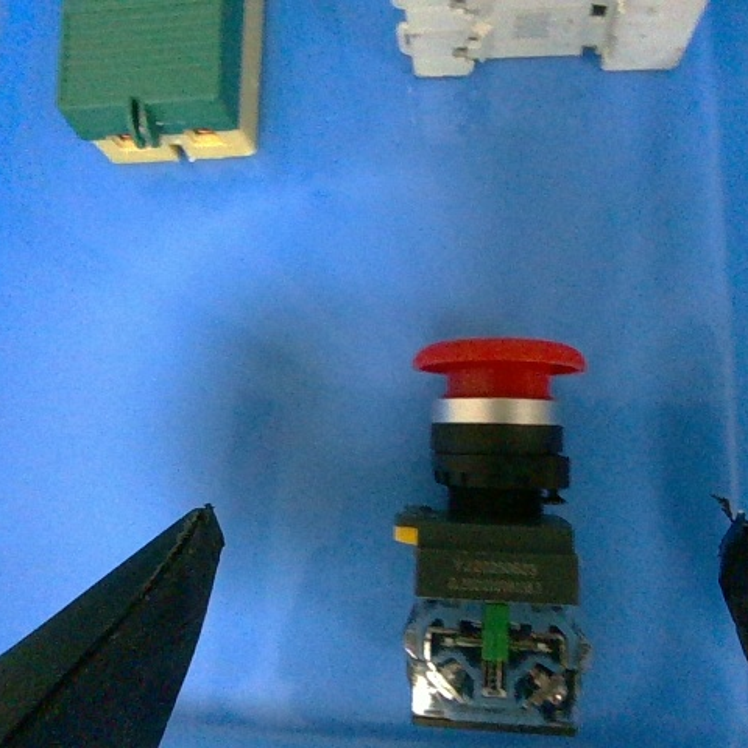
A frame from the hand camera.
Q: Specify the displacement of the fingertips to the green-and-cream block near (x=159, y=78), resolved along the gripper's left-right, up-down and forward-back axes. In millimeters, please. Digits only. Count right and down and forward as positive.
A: [-72, -58, 100]
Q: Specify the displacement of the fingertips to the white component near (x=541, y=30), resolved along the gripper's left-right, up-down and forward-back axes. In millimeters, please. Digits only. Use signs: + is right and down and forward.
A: [29, -68, 121]
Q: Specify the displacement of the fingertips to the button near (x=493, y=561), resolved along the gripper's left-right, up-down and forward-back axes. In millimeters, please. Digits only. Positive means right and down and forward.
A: [9, 24, 13]
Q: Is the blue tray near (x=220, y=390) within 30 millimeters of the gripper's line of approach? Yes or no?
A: no
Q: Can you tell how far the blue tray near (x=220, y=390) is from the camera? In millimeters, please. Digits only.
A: 176
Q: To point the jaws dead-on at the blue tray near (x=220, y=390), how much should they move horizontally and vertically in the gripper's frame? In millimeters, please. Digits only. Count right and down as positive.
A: [-61, 20]
